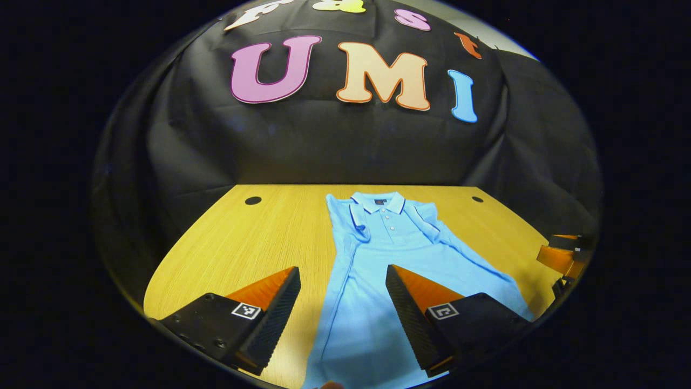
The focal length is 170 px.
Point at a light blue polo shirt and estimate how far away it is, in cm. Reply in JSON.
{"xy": [390, 231], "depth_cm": 37.3}
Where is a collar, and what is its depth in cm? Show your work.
Position in the image: (363, 199)
Endpoints: (356, 202), (404, 202)
Size in the image = 404 - 356 = 48 px
Actual size: about 14.5 cm
Distance = focal length * actual size / size in the image = 170 * 14.5 / 48 = 51.4 cm
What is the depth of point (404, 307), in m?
0.086
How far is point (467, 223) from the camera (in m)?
0.390
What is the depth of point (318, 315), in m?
0.181
